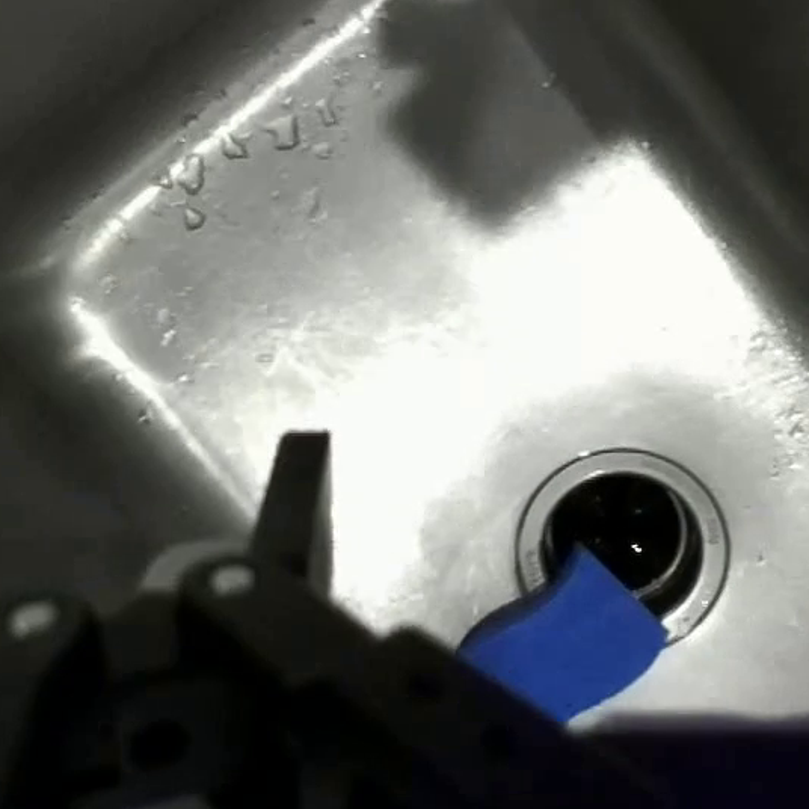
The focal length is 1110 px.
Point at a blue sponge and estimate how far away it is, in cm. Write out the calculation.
Pixel: (569, 643)
Opposite edges: (521, 598), (612, 694)
Size in pixels = √((612 - 521)² + (694 - 598)²) = 132 px
Physical size ≈ 7.2 cm
Depth = focal length · physical size / size in pixels = 1110 · 7.2 / 132 = 60.5 cm
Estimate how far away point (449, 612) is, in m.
0.64
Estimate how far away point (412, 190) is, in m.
0.60
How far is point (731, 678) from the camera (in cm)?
63.4
